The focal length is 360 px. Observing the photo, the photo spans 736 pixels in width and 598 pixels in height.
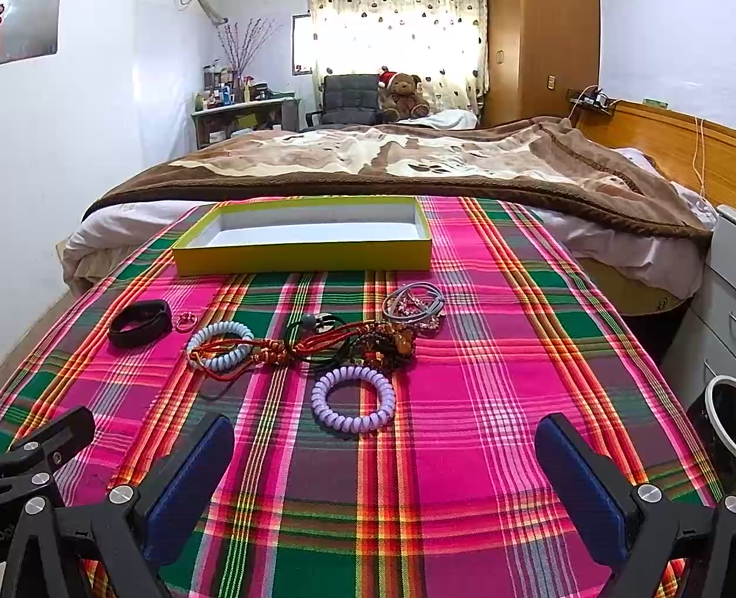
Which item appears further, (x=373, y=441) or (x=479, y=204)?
(x=479, y=204)

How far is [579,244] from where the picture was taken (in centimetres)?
68.1

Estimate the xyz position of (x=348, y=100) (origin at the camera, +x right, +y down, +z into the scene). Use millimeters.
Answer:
(-156, -1500, 2419)

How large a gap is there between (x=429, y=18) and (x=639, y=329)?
8.665 feet

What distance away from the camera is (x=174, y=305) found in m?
0.314

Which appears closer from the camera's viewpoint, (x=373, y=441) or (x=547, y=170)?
(x=373, y=441)

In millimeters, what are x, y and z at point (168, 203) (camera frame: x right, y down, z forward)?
(-464, -226, 722)

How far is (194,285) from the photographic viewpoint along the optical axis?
347 millimetres

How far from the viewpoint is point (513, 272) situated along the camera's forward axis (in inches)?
14.04

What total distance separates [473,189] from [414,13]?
2.459 m

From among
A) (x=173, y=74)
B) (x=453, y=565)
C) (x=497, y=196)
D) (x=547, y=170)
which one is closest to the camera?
(x=453, y=565)

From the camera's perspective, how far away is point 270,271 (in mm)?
364

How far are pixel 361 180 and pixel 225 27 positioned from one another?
2.764 metres

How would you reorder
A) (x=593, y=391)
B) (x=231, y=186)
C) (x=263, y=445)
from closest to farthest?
(x=263, y=445) → (x=593, y=391) → (x=231, y=186)

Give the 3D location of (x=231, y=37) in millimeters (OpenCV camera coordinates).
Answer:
(-1139, -2164, 2231)

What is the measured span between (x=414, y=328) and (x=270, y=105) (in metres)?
2.714

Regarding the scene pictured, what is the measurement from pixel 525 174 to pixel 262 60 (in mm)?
2432

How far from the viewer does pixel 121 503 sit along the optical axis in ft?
0.184

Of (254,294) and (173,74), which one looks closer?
(254,294)

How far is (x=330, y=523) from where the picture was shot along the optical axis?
148 millimetres

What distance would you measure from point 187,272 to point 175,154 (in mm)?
2265

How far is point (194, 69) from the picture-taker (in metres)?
2.104

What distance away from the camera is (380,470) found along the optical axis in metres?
0.175
